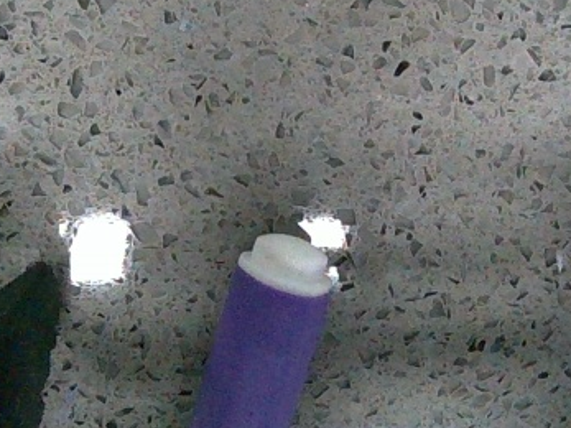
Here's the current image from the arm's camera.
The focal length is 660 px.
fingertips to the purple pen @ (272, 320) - 0.009 meters
